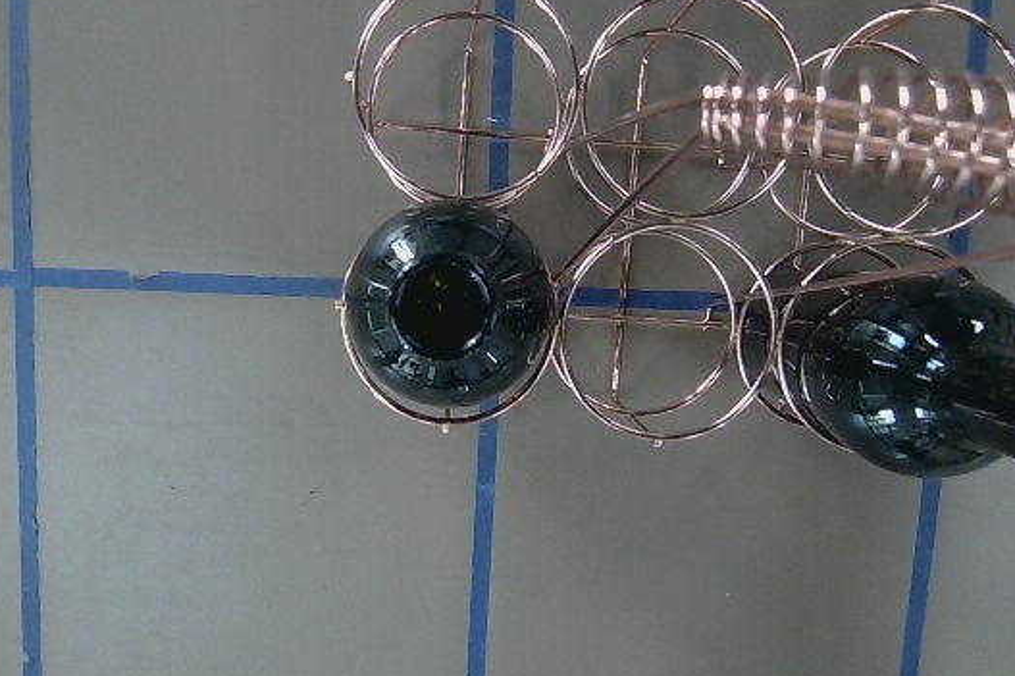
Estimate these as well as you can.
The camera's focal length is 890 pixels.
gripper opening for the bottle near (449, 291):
0.071 m
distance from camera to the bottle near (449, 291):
0.208 m
